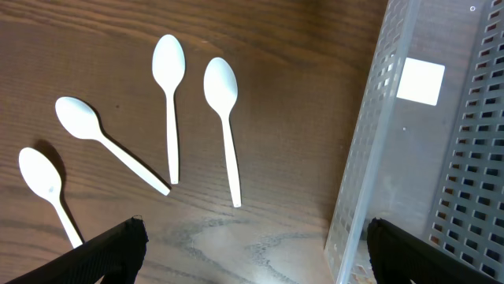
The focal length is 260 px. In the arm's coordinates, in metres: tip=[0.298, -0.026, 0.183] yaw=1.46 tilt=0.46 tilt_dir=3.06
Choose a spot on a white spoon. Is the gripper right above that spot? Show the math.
White spoon: at (168, 60)
Spot straight below the gripper: (255, 172)
Error right in the image ≈ -0.098 m
Error up in the image ≈ 0.125 m
Image right, in the arm's axes = (cos(yaw), sin(yaw)) = (cos(1.46), sin(1.46)) = (0.111, 0.994)
Image up, in the arm's axes = (-sin(yaw), cos(yaw)) = (-0.994, 0.111)
Move = error right × image right + error up × image up = -0.098 × (0.111, 0.994) + 0.125 × (-0.994, 0.111) = (-0.135, -0.084) m
Goal = tip + move = (0.298, -0.026) + (-0.135, -0.084) = (0.163, -0.110) m
Distance to move = √((-0.135)² + (-0.084)²) = 0.159 m
Lined up (within 0.02 m)? 0.159 ≥ 0.02, so no
